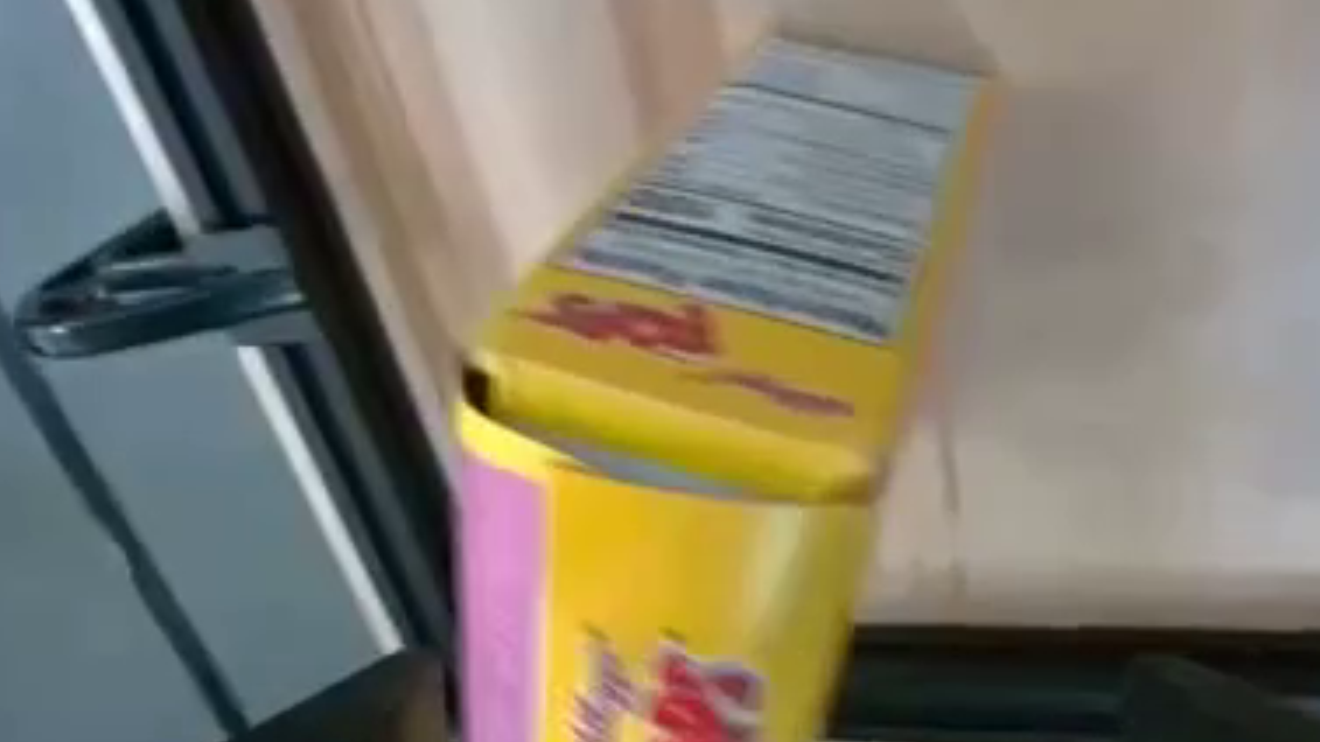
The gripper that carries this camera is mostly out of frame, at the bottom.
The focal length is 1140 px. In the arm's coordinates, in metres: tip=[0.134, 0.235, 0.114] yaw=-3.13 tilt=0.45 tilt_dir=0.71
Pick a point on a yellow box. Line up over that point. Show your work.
Yellow box: at (705, 537)
Going straight down, the gripper lands at: (819, 659)
Offset right in the image ≈ -0.011 m
Offset up in the image ≈ 0.015 m
Image right, in the arm's axes = (cos(yaw), sin(yaw)) = (cos(-3.13), sin(-3.13)) = (-1.000, -0.012)
Image up, in the arm's axes = (-sin(yaw), cos(yaw)) = (0.012, -1.000)
Move = offset right × image right + offset up × image up = -0.011 × (-1.000, -0.012) + 0.015 × (0.012, -1.000) = (0.011, -0.015) m
Goal = tip + move = (0.134, 0.235) + (0.011, -0.015) = (0.145, 0.220) m
Length of the move = √(0.011² + (-0.015)²) = 0.019 m
Lined up already (within 0.02 m)? 0.019 < 0.02, so yes
